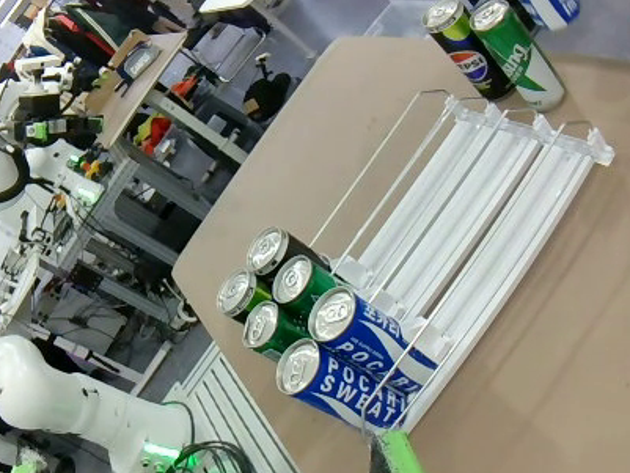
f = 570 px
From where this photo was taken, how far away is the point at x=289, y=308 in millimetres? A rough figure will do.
about 550 millimeters
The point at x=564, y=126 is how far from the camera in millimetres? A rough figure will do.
about 591 millimeters
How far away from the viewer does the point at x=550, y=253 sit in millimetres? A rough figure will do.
about 530 millimeters
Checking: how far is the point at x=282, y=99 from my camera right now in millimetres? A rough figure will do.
about 2439 millimeters
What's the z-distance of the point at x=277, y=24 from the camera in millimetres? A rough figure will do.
about 2136 millimeters
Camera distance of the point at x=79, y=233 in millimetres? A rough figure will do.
about 2435 millimeters
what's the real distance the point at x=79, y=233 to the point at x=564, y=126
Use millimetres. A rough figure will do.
about 2280 millimeters
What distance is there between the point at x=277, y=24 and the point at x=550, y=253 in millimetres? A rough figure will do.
about 1852 millimeters
